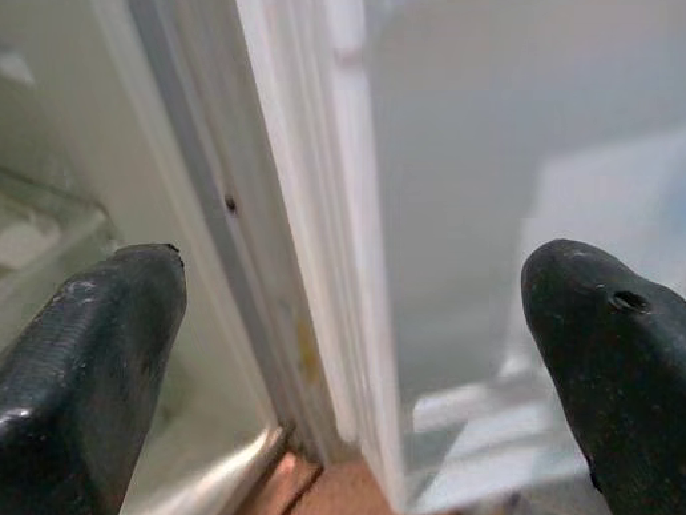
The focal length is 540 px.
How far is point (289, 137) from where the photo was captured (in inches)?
8.56

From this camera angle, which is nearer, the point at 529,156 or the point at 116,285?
the point at 116,285

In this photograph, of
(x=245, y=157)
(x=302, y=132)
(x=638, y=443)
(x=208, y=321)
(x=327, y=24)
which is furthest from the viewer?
(x=208, y=321)

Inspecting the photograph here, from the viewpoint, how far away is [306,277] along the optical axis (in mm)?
297

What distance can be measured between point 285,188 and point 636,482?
0.678ft

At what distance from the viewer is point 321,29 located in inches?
5.84

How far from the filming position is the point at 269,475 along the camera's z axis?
472mm

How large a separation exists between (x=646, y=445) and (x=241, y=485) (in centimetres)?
41.8

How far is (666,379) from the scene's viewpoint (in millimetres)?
66

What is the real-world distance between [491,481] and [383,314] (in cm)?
18.7

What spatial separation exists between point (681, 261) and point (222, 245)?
0.301m

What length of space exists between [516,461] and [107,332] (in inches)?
13.10

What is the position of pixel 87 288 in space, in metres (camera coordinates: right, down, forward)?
(-0.035, 0.004, 0.071)

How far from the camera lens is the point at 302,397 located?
16.12 inches

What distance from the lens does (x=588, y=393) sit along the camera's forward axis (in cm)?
8.3

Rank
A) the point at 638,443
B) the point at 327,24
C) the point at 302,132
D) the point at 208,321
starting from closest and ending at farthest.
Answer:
the point at 638,443 → the point at 327,24 → the point at 302,132 → the point at 208,321

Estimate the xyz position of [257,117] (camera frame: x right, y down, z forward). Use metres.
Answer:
(-0.040, -0.064, 0.244)

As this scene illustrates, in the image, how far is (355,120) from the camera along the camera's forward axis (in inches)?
6.45

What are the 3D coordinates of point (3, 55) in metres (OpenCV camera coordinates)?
(-0.191, -0.114, 0.288)

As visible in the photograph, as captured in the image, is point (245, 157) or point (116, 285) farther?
point (245, 157)

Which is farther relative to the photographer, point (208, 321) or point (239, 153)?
point (208, 321)

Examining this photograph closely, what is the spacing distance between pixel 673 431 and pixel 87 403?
6.9cm

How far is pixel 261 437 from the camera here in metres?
0.461
